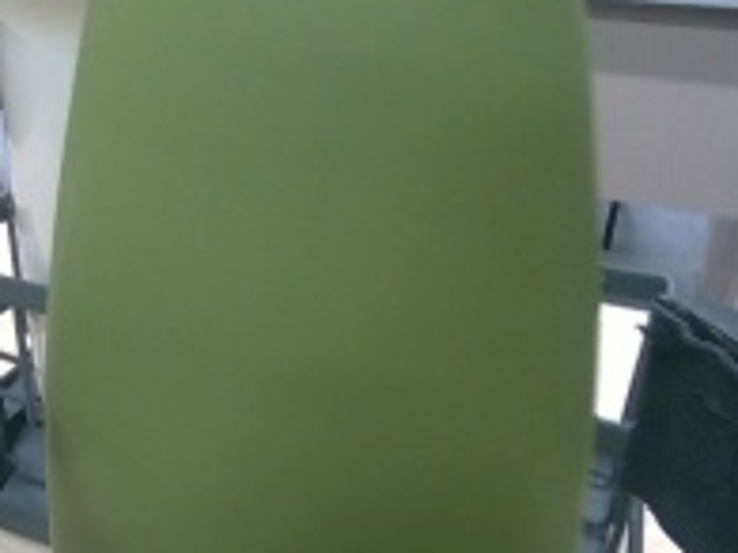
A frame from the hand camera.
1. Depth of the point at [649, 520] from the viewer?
About 32.5 centimeters.
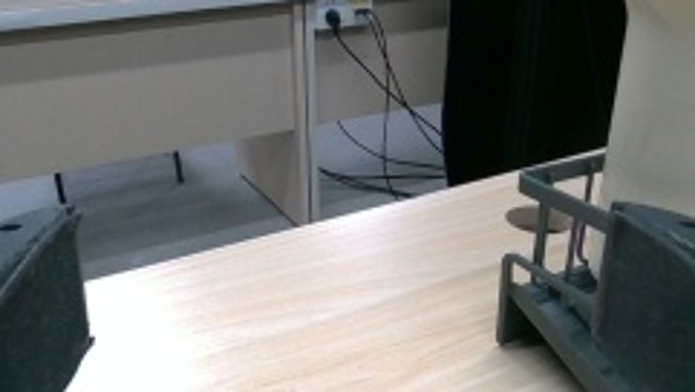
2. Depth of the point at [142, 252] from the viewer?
About 179.8 centimeters.
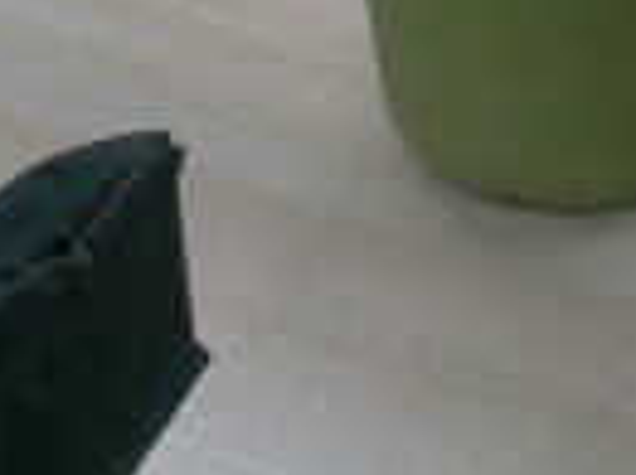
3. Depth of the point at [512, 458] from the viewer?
About 15.1 centimeters.
